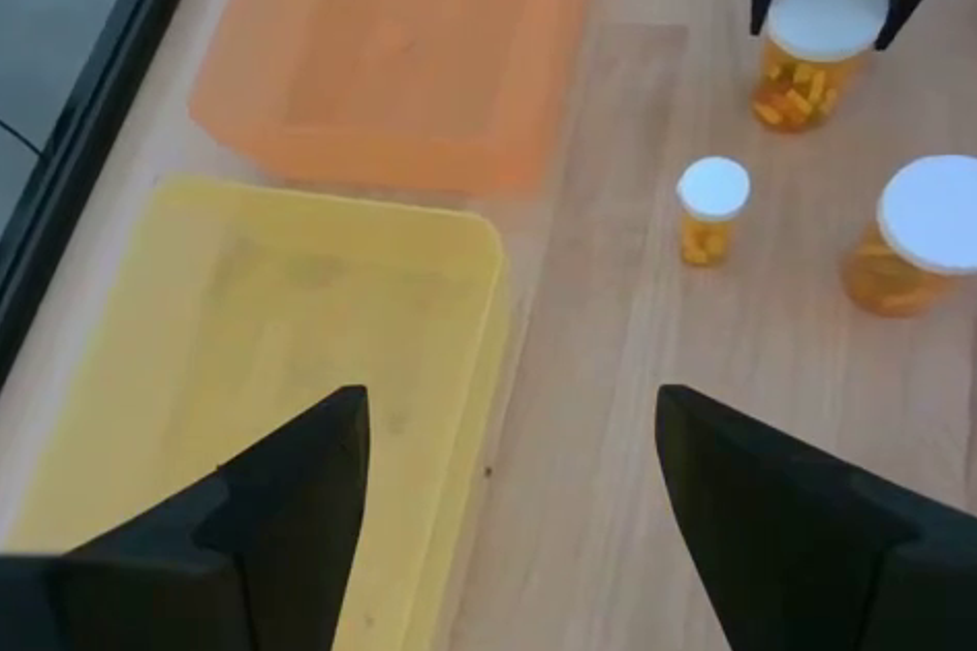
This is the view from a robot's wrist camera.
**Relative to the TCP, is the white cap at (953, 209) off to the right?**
Yep.

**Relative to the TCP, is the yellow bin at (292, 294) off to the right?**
Nope.

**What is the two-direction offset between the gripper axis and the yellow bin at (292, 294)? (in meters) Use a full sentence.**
To line the gripper up with the yellow bin at (292, 294) in its own frame, it should move 0.101 m left and 0.066 m down.

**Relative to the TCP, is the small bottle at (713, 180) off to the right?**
Yep.

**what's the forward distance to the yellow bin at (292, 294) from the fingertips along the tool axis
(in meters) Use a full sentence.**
Counting only the direction the gripper points, the yellow bin at (292, 294) is ahead of the jaw tips by 0.249 m.

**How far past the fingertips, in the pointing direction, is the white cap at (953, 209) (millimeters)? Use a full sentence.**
The forward distance from the fingertips along the gripper's pointing direction to the white cap at (953, 209) is 136 mm.

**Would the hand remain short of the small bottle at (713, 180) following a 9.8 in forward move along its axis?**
Nope.

